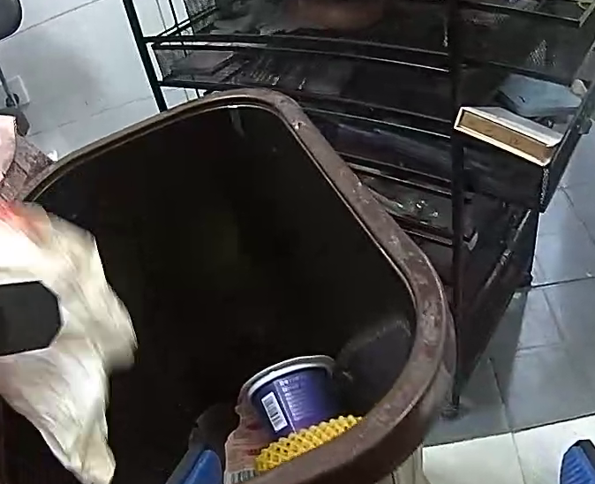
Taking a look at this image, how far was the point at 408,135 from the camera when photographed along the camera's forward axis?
54.8 centimetres

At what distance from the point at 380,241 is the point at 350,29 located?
1.312 ft

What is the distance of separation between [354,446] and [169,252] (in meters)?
0.295

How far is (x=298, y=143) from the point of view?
0.313m

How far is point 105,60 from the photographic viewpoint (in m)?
1.264

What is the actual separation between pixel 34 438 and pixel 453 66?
427 millimetres

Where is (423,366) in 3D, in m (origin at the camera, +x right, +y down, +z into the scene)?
(0.042, 0.041, 0.175)

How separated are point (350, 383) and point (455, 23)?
1.059ft

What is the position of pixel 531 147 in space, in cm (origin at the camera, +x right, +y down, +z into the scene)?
(20.1, -8.8, 43.9)

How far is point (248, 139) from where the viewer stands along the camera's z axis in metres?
0.379

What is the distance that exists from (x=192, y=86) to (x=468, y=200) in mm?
407

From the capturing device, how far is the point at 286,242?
417 mm

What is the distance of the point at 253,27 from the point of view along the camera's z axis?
62.1cm

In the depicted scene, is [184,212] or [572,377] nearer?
[184,212]

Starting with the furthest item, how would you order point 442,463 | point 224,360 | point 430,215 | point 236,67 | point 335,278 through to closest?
1. point 442,463
2. point 236,67
3. point 430,215
4. point 224,360
5. point 335,278

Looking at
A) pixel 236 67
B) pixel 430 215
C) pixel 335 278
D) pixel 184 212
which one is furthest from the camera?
pixel 236 67

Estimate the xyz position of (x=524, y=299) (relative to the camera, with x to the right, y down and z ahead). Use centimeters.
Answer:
(42.3, 10.3, 94.9)

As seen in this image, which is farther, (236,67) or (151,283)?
(236,67)

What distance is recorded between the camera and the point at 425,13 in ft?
1.631

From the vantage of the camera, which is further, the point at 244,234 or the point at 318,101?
the point at 318,101

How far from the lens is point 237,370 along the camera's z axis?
523mm

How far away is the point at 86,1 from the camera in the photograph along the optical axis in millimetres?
1159

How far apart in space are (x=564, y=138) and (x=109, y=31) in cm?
111.4
